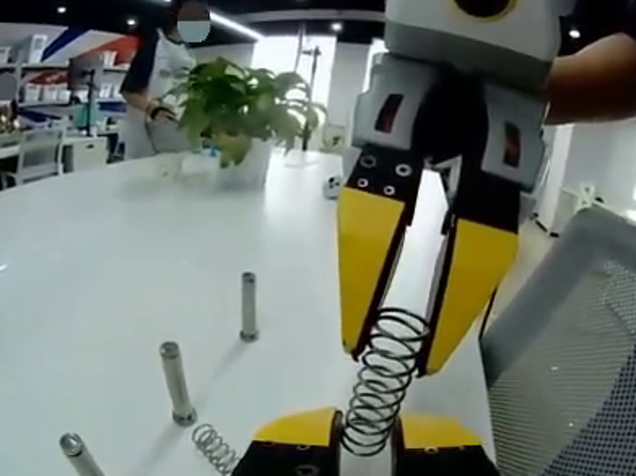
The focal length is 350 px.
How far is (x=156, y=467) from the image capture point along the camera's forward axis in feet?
0.482

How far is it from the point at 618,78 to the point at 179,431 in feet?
1.477

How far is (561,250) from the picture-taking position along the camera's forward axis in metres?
0.249

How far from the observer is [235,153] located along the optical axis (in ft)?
2.539

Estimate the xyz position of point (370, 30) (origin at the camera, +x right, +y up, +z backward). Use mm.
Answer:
(697, 3315, -4673)

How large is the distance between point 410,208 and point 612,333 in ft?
0.661

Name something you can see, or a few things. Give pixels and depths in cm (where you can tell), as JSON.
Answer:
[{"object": "loose spring", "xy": [215, 449], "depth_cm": 16.8}, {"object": "white desk", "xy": [56, 285]}]

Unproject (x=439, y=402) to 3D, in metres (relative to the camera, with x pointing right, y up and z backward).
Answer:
(0.086, -0.121, -0.218)

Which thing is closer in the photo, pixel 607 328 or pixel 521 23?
pixel 521 23

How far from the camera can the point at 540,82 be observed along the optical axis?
0.382 ft

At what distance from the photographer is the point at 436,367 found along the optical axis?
3.25 inches

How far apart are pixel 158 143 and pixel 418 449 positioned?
1588 mm

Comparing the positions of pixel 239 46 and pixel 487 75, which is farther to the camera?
pixel 239 46

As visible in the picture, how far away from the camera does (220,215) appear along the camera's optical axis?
611 mm

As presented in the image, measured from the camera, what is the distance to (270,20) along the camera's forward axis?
15.472 feet

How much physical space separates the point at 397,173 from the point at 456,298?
44mm

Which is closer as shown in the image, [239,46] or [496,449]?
[496,449]

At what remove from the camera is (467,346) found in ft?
0.944
